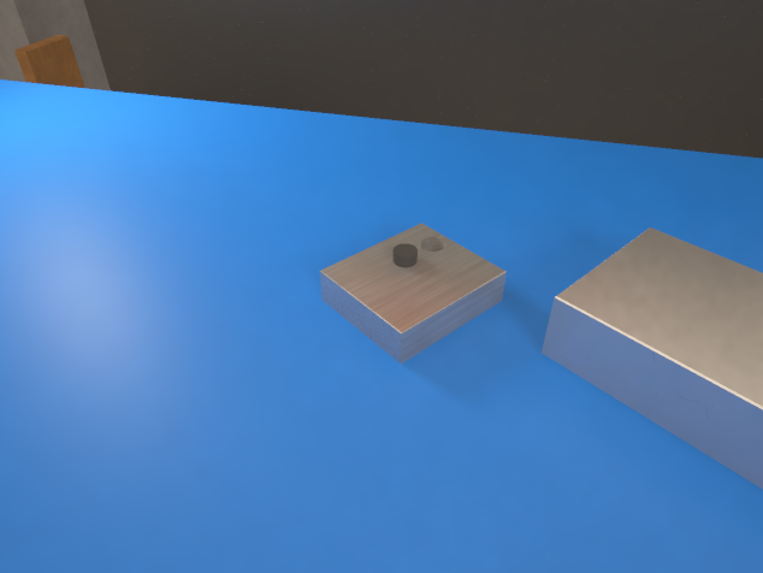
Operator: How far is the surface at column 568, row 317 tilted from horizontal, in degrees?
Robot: 90
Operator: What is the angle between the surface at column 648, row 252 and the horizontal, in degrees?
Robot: 0
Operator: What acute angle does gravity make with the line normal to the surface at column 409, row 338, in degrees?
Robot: 90
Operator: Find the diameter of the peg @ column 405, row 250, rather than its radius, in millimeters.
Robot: 15
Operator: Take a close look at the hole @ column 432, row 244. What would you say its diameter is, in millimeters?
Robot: 17
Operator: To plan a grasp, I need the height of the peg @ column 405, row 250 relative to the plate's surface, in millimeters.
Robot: 8
